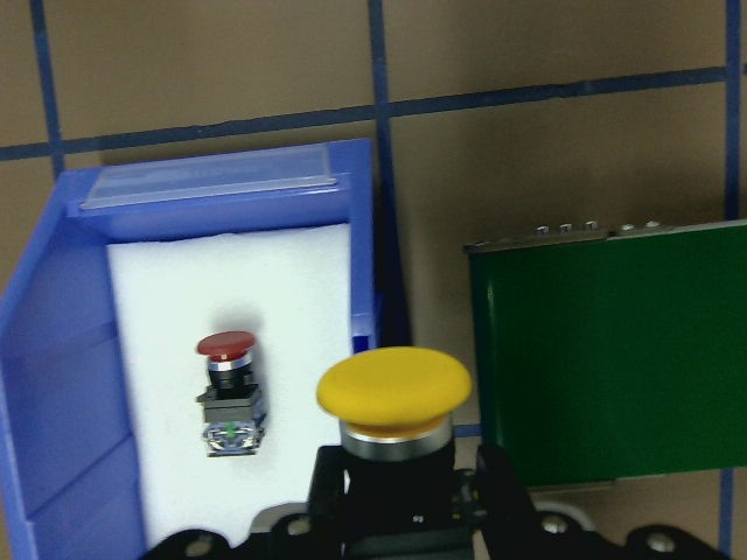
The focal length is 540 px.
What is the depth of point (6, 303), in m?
0.289
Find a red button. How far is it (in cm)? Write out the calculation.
Location: (224, 347)
Edges: (197, 346), (252, 346)
Size in the image = 252 − 197 = 55 px
Real size ≈ 3.5 cm
Distance = focal length × real size / size in the image = 540 × 3.5 / 55 = 34.4 cm
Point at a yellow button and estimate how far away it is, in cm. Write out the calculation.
Location: (382, 390)
Edges: (317, 394), (471, 384)
Size in the image = √((471 − 317)² + (394 − 384)²) = 154 px
Real size ≈ 4.2 cm
Distance = focal length × real size / size in the image = 540 × 4.2 / 154 = 14.7 cm
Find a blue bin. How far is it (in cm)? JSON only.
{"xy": [68, 455], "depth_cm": 32.1}
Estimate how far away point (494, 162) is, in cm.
38.3
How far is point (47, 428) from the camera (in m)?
0.305
